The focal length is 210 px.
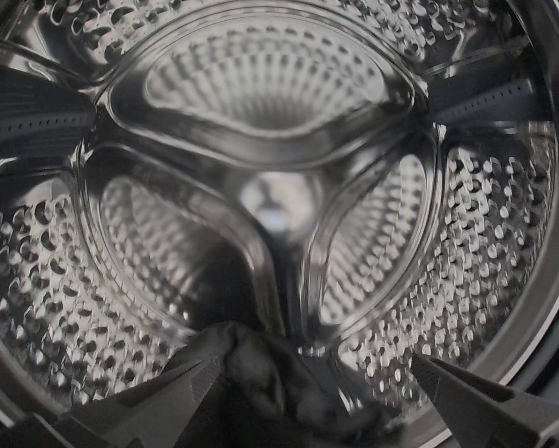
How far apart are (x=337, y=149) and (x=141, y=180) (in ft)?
0.722

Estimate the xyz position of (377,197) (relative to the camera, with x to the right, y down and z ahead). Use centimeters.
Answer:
(12.8, -3.8, 25.2)

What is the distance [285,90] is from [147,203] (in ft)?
0.640

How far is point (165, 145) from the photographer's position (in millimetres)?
204

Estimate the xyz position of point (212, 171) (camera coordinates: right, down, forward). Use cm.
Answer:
(-6.9, -5.5, 20.8)

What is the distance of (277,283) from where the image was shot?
0.794 ft

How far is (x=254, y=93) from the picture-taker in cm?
20.6

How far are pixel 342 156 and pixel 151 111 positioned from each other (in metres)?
0.218

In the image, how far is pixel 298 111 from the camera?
8.25 inches

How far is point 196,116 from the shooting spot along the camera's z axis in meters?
0.202

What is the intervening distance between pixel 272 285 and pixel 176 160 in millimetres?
177

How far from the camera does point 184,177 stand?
210 mm

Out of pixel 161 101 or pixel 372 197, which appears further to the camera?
pixel 372 197

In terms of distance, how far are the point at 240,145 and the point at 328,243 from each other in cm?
14.8

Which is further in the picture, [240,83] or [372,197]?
[372,197]

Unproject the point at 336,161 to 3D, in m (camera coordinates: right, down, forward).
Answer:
(0.061, -0.070, 0.217)

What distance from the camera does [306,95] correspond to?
212 mm

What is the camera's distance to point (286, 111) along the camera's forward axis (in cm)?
20.8

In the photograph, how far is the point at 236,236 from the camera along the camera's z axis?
228 mm

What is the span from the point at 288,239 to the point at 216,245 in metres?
0.082
